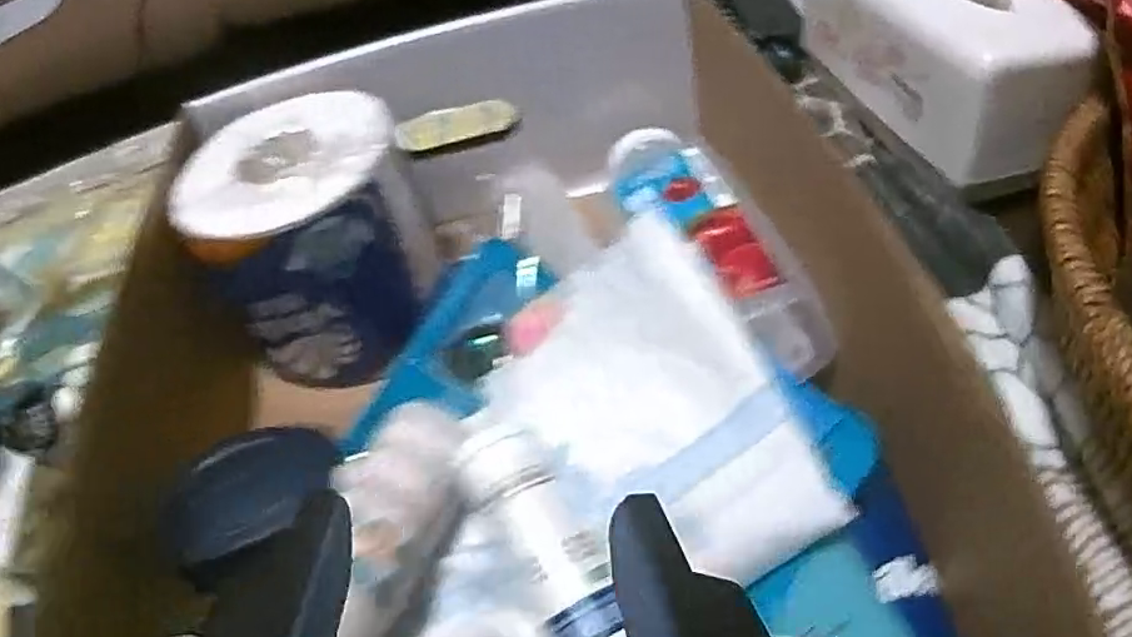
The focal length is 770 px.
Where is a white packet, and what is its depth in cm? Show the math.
Location: (644, 387)
Edges: (567, 504), (762, 353)
Apparent span = √((762 − 567)² + (504 − 353)²) = 247 px
Actual span ≈ 6.2 cm
Distance from the camera = focal length × actual span / apparent span = 770 × 6.2 / 247 = 19.3 cm
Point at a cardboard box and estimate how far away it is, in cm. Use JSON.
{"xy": [596, 65], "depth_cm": 35.6}
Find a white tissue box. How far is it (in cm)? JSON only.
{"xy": [978, 88], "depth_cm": 28.6}
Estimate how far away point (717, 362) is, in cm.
18.2
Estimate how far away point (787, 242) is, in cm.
26.8
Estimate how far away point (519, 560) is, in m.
0.191
